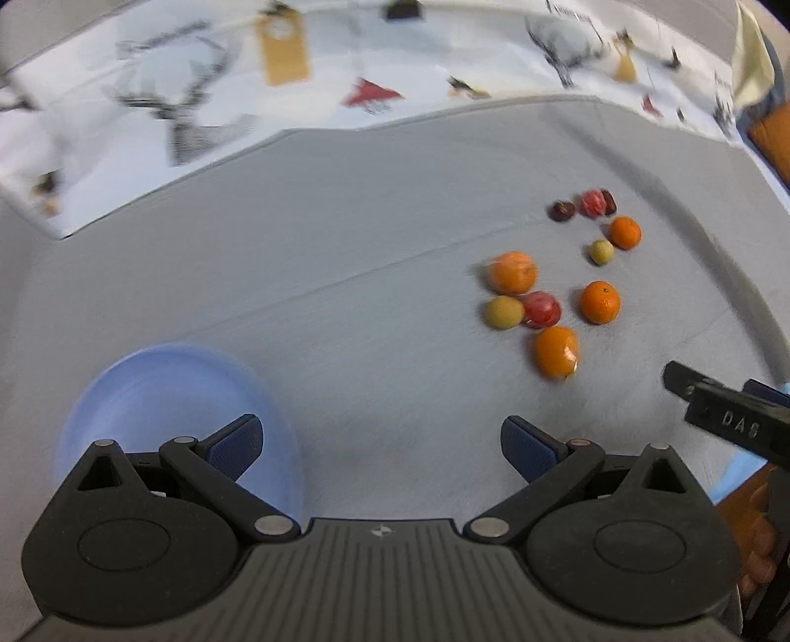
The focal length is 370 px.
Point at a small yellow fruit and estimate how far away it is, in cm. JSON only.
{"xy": [503, 310], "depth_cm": 26.8}
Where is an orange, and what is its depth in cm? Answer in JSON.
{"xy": [599, 304], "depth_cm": 26.7}
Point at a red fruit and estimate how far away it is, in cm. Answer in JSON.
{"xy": [541, 308], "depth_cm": 26.4}
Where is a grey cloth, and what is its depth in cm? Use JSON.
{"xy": [325, 259], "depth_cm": 29.9}
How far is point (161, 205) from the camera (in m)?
0.328
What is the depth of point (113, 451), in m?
0.075
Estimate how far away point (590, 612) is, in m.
0.035
